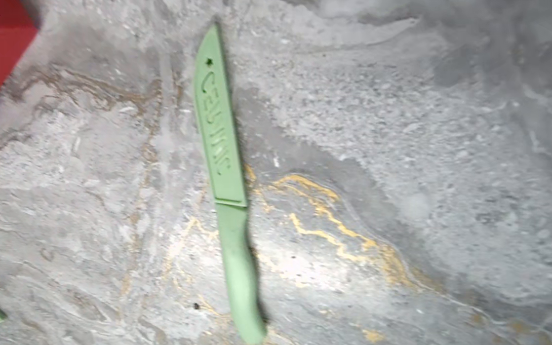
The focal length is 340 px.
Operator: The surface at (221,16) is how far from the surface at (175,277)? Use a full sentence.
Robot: Measured in 3D, the distance from the surface at (175,277) to the surface at (221,16) is 0.151 m.
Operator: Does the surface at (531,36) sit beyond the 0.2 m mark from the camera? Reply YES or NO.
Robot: NO
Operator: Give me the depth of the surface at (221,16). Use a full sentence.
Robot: The surface at (221,16) has a depth from the camera of 0.172 m.
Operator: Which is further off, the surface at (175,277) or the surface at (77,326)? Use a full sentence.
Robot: Between the surface at (77,326) and the surface at (175,277), the one that lies farther from the camera is the surface at (77,326).
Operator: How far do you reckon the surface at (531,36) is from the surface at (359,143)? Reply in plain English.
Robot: Straight-line distance, the surface at (531,36) to the surface at (359,143): 0.065 m.
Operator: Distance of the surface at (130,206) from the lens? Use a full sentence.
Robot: The surface at (130,206) has a depth from the camera of 0.210 m.
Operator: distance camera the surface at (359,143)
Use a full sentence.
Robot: Seen from the camera, the surface at (359,143) lies at a depth of 0.179 m.
